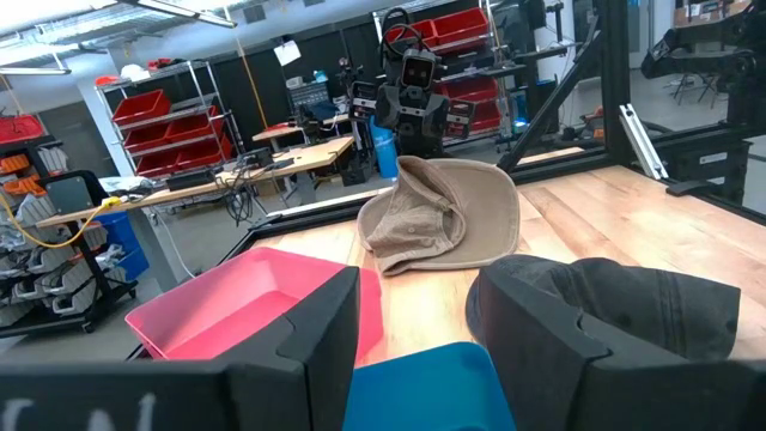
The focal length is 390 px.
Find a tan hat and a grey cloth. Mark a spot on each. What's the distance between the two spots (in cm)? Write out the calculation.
Tan hat: at (439, 223), depth ≈ 53.5 cm
Grey cloth: at (674, 309), depth ≈ 28.3 cm
Gap in the image plane ≈ 15.2 cm
Depth gap = 53.5 - 28.3 = 25.2 cm
Distance = √(gap in the image plane² + depth gap²) = √(15.2² + 25.2²) = 29.4 cm
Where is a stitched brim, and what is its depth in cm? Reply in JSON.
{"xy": [485, 186], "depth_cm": 53.2}
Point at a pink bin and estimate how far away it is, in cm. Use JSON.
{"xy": [200, 319], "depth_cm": 50.2}
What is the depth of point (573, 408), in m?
0.062
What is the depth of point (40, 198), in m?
2.291
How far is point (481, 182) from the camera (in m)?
0.532
